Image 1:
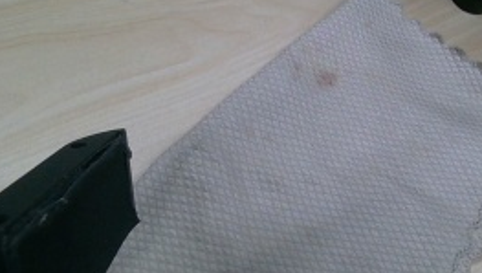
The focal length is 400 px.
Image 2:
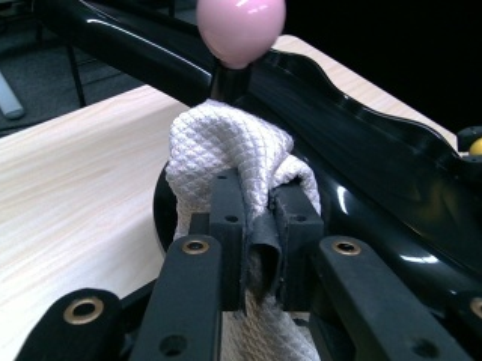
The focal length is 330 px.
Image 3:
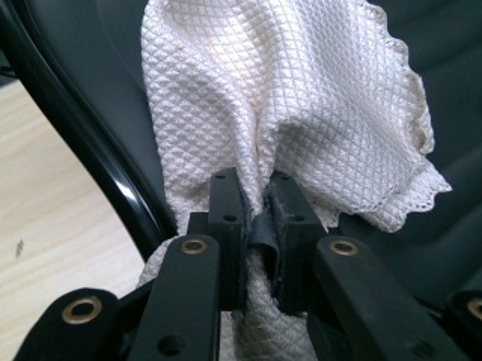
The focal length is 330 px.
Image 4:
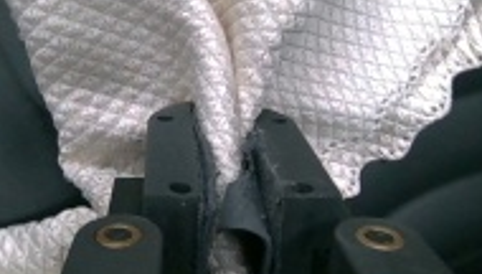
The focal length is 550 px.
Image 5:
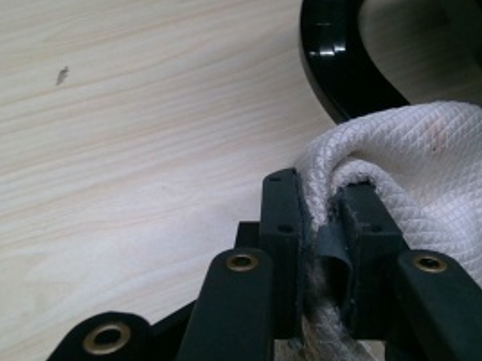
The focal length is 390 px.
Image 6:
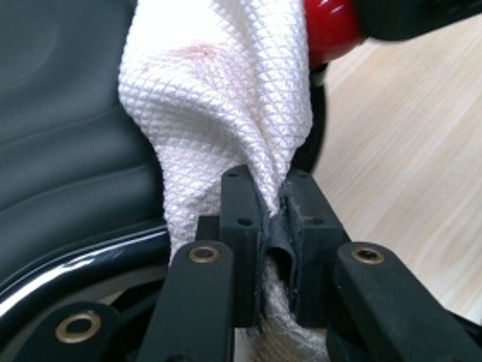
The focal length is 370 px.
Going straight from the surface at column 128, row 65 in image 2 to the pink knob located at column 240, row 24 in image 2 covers 7.0 cm.
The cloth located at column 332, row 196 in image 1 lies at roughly 16.5 cm from the camera.
